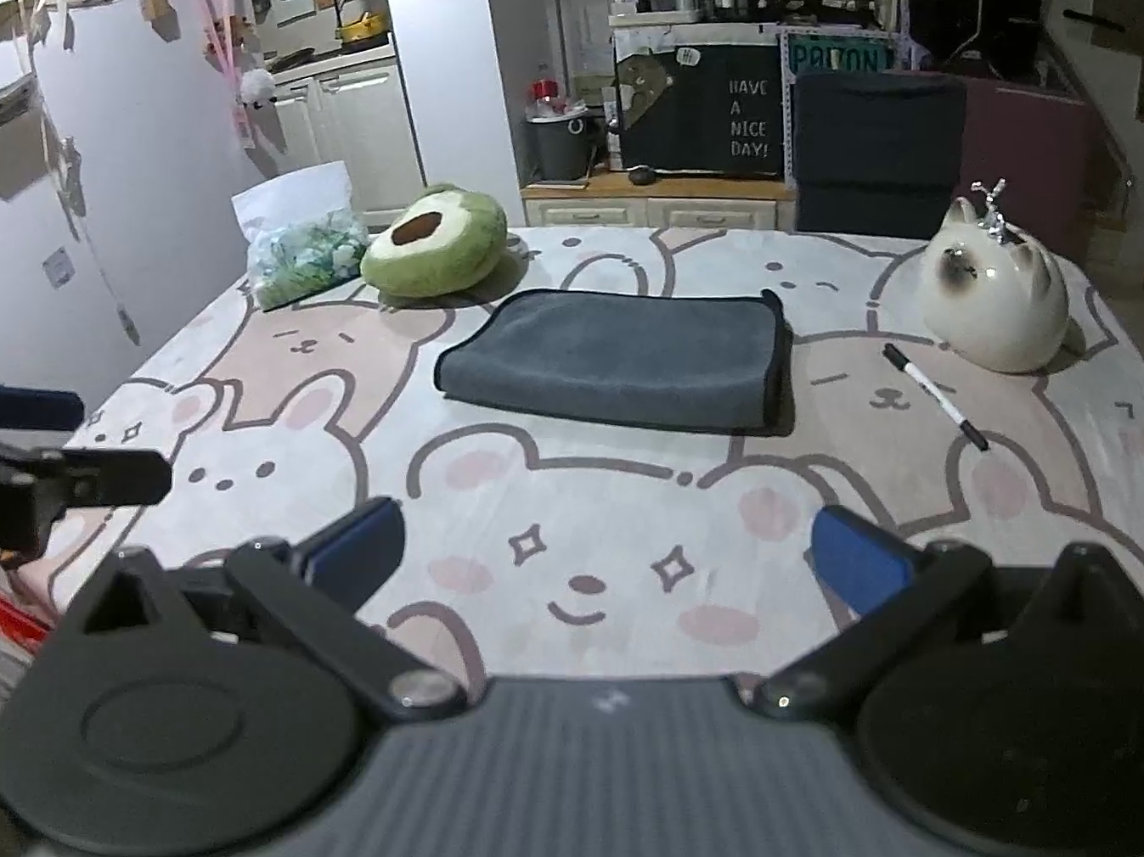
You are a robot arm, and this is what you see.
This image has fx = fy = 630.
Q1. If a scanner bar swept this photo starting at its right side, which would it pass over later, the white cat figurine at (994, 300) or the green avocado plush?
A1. the green avocado plush

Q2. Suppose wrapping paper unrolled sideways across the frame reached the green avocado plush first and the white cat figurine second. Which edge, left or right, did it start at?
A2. left

